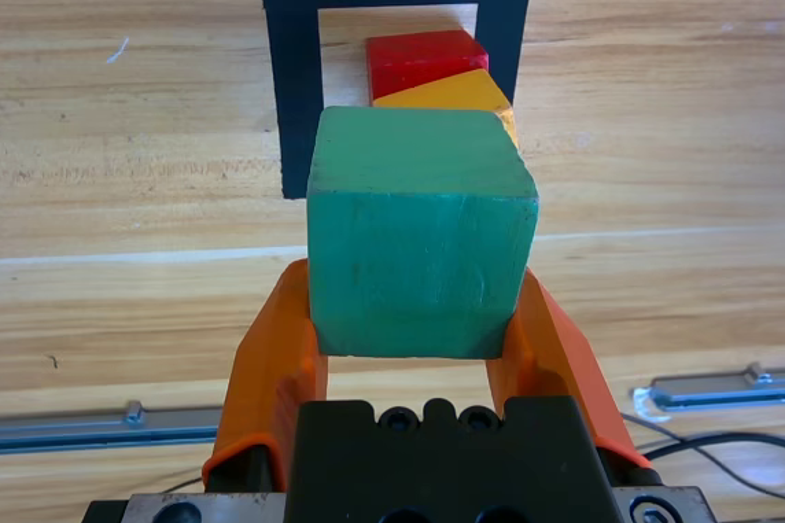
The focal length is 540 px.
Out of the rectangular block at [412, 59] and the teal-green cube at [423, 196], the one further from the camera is the rectangular block.
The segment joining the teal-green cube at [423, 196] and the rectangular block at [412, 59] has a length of 102 mm.
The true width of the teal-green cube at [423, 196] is 42 mm.
